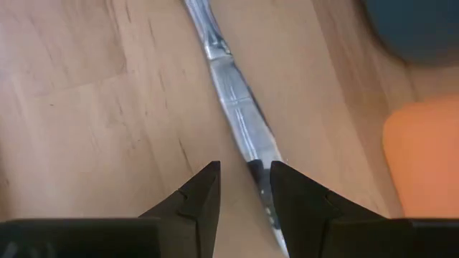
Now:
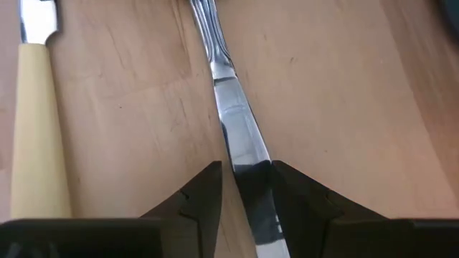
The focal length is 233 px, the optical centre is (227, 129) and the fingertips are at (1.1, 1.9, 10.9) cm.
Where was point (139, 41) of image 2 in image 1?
[69, 38]
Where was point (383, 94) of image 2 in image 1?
[314, 88]
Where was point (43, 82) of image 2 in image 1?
out of view
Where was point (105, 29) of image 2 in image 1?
[30, 22]
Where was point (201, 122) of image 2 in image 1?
[138, 119]
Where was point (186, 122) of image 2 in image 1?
[122, 119]
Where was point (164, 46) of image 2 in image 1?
[97, 41]
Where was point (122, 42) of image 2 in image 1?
[53, 38]
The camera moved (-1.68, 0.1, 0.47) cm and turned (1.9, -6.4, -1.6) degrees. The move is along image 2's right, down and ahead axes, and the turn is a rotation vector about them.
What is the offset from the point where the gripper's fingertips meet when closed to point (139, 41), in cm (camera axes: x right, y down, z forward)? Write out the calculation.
Same point in image 1: (69, 38)
Lens distortion: small
Without the rotation = (69, 38) rotated by (-1.9, 6.4, 1.6) degrees = (108, 49)
Parallax in x = 108 - 139 = -31 px
Pixels from centre = 108 - 227 = -119 px
Depth = (focal length × move right - pixels from centre × move ahead) / parallax = (233 × (-1.68) - (-119) × 0.47) / (-31) = (-391.44 - (-55.93)) / (-31) = -335.51 / (-31) = 10.8 cm
Right of the camera = (x - centre x) × depth / focal length = (139 - 227) × 10.8 / 233 = -4.1 cm
Down from the camera = (y - centre y) × depth / focal length = (41 - 129) × 10.8 / 233 = -4.1 cm
From the fingertips = (right, down, depth) - fingertips = (-4.1, -4.1, 10.8) - (1.1, 1.9, 10.9) = (-5.2, -6.0, -0.1) cm
If I closed now, would that point be between the fingertips? no
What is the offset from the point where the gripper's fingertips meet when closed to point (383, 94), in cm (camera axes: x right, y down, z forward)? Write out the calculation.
Same point in image 1: (314, 88)
Lens distortion: small
Without the rotation = (314, 88) rotated by (-1.9, 6.4, 1.6) degrees = (346, 97)
Parallax in x = 346 - 383 = -37 px
Pixels from centre = 346 - 227 = 119 px
Depth = (focal length × move right - pixels from centre × move ahead) / parallax = (233 × (-1.68) - 119 × 0.47) / (-37) = (-391.44 - 55.93) / (-37) = -447.37 / (-37) = 12.1 cm
Right of the camera = (x - centre x) × depth / focal length = (383 - 227) × 12.1 / 233 = 8.1 cm
Down from the camera = (y - centre y) × depth / focal length = (94 - 129) × 12.1 / 233 = -1.8 cm
From the fingertips = (right, down, depth) - fingertips = (8.1, -1.8, 12.1) - (1.1, 1.9, 10.9) = (7.0, -3.7, 1.2) cm
If I closed now, would that point be between the fingertips? no
